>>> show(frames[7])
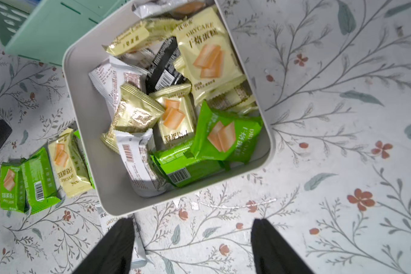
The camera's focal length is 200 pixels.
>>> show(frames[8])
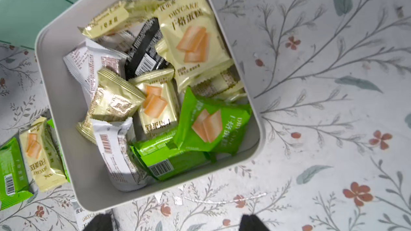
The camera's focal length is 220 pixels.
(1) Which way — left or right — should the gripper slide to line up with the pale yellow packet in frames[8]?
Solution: left
